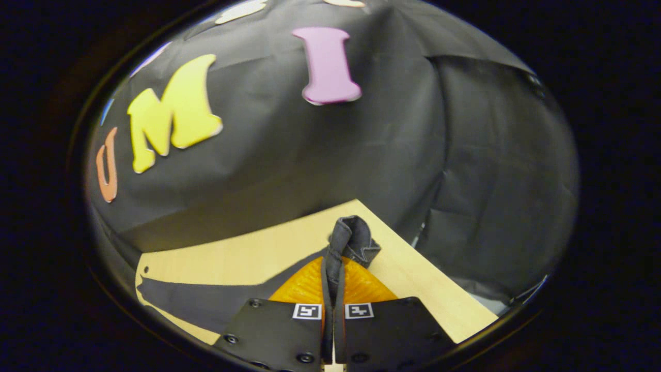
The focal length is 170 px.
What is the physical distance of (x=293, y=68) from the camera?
1.024 feet

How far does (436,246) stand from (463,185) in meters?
0.454

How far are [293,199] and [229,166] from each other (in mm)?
216

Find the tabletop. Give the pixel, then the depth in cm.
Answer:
(258, 253), 40.2 cm

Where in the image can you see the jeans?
[351, 239]

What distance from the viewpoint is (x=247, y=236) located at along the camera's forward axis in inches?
18.55

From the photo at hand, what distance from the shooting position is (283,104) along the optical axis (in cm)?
34.6

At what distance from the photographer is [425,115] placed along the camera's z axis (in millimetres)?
509

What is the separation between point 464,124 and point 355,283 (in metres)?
0.763

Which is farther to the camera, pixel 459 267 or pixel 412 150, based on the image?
pixel 459 267

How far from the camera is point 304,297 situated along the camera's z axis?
77 mm

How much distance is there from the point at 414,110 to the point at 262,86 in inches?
20.21

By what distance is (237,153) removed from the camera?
35.1 cm

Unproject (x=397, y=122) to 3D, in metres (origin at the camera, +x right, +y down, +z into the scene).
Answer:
(0.227, -0.265, 0.504)

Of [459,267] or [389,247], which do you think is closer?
[389,247]

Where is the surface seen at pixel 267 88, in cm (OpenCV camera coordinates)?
(-15.7, -28.3, 31.4)

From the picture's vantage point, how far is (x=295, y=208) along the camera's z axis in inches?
19.99

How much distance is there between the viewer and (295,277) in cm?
10.1

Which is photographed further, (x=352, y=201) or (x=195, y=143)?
(x=352, y=201)
